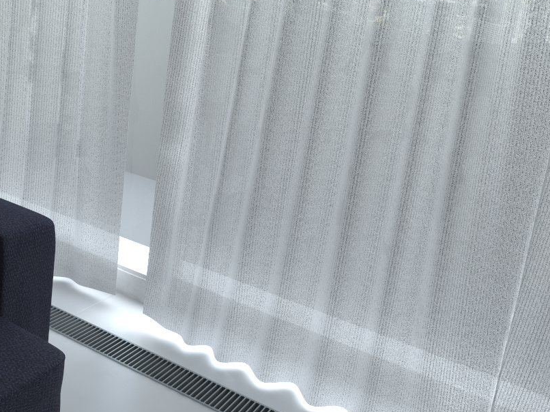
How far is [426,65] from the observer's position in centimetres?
149

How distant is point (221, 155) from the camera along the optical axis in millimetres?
1861

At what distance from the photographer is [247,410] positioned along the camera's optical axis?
1794mm

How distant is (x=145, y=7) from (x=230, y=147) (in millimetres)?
652

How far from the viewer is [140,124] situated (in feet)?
7.05

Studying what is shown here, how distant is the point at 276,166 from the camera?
5.75 ft

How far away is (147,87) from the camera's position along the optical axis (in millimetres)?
2099

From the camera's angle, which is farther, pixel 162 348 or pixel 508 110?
pixel 162 348

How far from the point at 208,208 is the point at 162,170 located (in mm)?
197

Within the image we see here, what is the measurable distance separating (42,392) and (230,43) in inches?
40.8

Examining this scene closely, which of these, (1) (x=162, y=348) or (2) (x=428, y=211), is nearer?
(2) (x=428, y=211)

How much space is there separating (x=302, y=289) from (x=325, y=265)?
0.11 meters

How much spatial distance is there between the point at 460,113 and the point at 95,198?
133 cm

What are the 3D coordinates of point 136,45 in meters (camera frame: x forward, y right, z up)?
(2.08, -0.49, 0.57)

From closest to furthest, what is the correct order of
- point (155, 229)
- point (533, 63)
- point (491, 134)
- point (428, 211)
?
point (533, 63)
point (491, 134)
point (428, 211)
point (155, 229)

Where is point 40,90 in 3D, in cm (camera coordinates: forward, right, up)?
(217, -87, 42)

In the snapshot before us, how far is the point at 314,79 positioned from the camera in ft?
5.41

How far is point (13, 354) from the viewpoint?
1.36 meters

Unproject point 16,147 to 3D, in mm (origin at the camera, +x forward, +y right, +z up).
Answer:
(2334, -1015, 228)

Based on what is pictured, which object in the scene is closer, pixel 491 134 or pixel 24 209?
pixel 491 134

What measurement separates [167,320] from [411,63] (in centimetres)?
116

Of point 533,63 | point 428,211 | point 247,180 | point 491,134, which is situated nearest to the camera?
point 533,63

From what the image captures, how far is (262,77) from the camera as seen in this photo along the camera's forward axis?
69.1 inches
